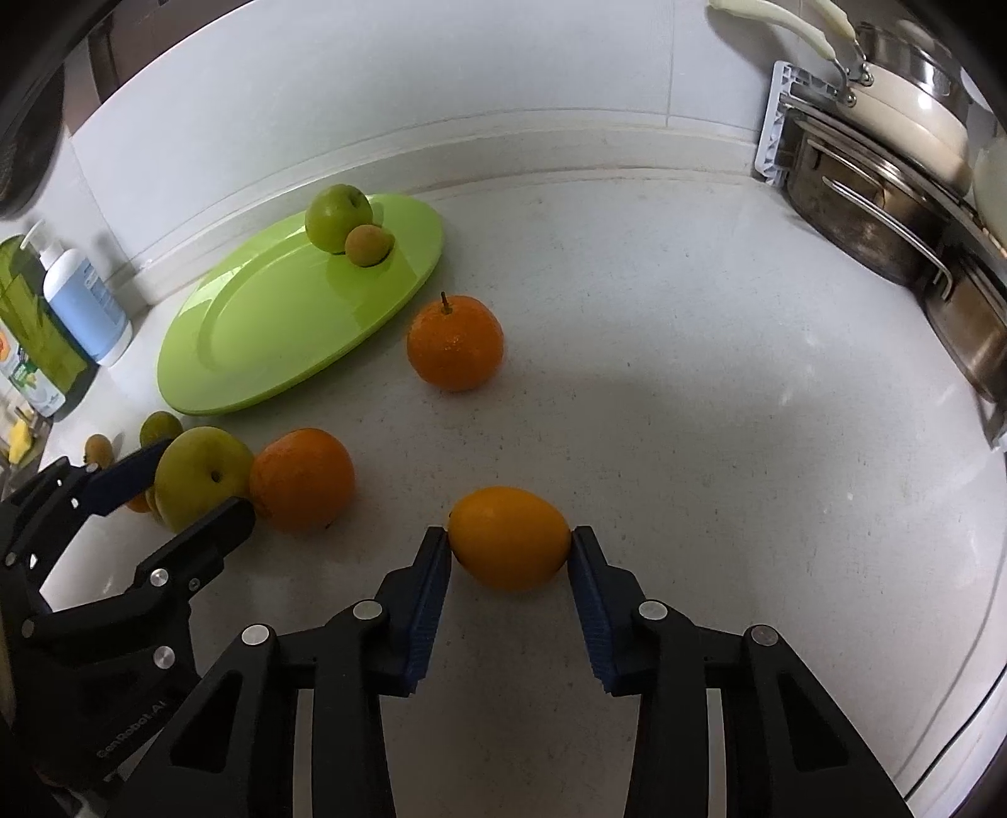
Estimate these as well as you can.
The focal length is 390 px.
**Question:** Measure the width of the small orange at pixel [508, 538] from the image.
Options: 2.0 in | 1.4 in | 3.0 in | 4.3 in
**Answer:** 1.4 in

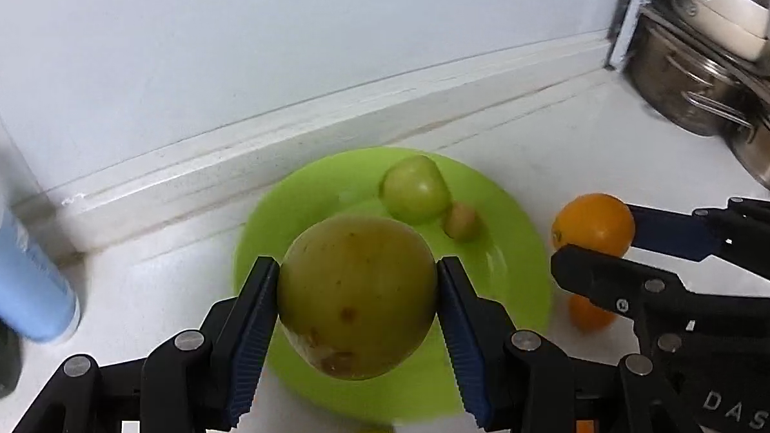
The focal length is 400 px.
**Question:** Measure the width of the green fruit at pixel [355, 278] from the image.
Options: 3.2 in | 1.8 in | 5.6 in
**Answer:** 1.8 in

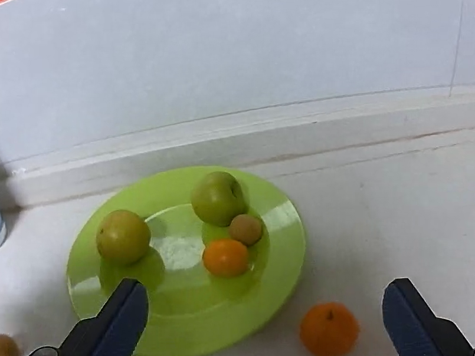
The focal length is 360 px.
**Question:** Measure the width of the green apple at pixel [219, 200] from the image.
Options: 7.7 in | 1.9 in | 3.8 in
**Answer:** 1.9 in

